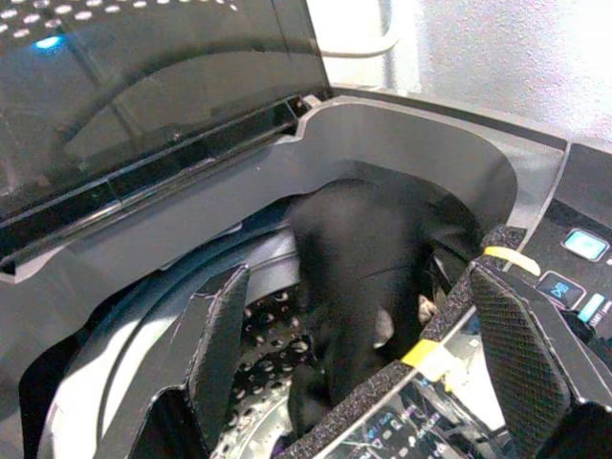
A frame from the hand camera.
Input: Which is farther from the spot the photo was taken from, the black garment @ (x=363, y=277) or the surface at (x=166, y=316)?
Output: The surface at (x=166, y=316).
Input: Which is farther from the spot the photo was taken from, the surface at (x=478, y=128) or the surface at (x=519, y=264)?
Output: The surface at (x=478, y=128).
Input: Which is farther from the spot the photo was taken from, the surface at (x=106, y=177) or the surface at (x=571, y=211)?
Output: The surface at (x=106, y=177).
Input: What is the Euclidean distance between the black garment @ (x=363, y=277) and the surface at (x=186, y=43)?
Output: 26.7 centimetres.
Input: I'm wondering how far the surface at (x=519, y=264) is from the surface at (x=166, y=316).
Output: 37.4 centimetres.
